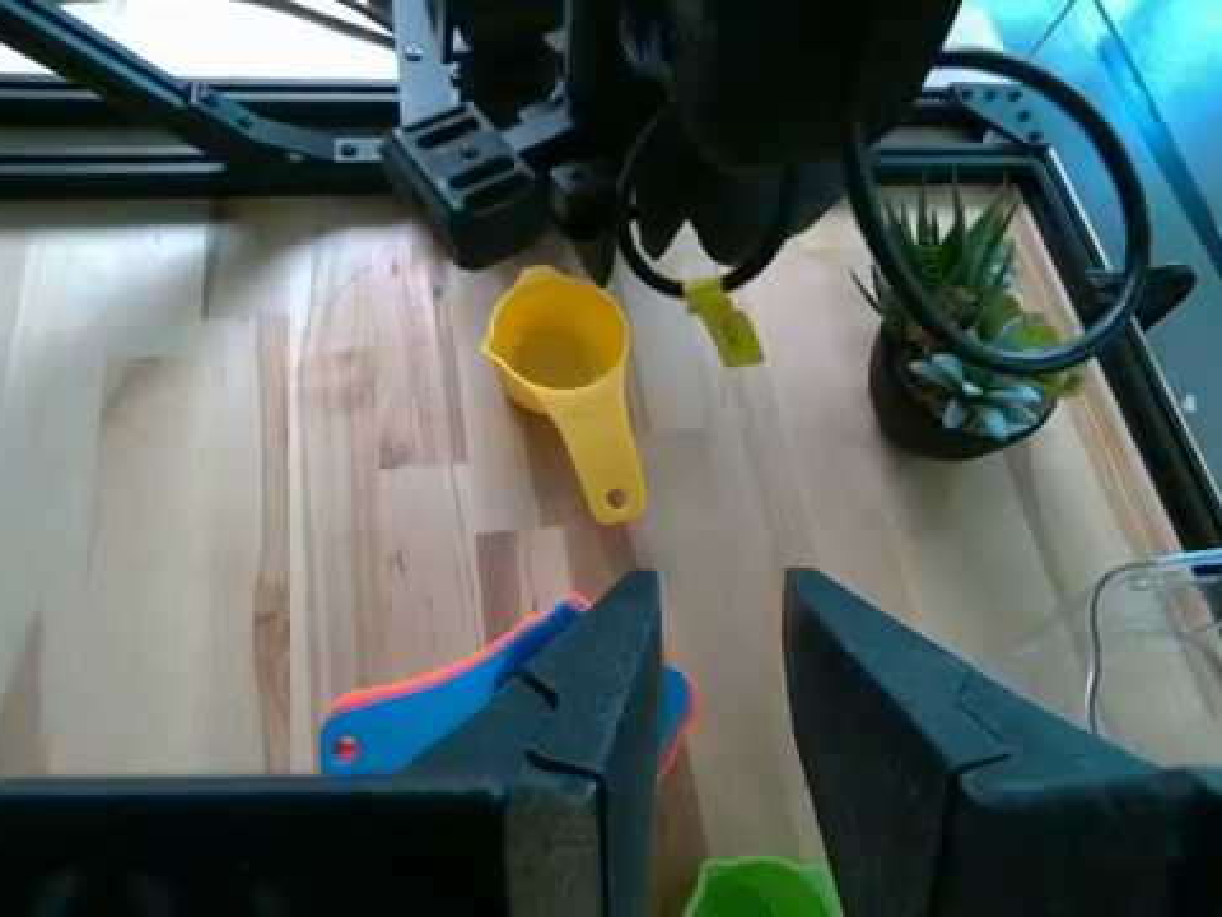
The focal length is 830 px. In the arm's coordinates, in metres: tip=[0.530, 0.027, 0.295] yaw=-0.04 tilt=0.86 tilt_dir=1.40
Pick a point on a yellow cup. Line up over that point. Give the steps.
Yellow cup: pixel (561, 334)
Going straight down, the gripper lands at: (576, 810)
Error right in the image ≈ -0.020 m
Error up in the image ≈ 0.244 m
Image right, in the arm's axes = (cos(yaw), sin(yaw)) = (cos(-0.04), sin(-0.04)) = (0.999, -0.040)
Image up, in the arm's axes = (-sin(yaw), cos(yaw)) = (0.040, 0.999)
Move = error right * image right + error up * image up = -0.020 * (0.999, -0.040) + 0.244 * (0.040, 0.999) = (-0.010, 0.245) m
Goal = tip + move = (0.530, 0.027) + (-0.010, 0.245) = (0.520, 0.272) m
Distance to move = sqrt((-0.010)^2 + 0.245^2) = 0.245 m
Lined up before moving (within 0.02 m)? 0.245 >= 0.02, so no
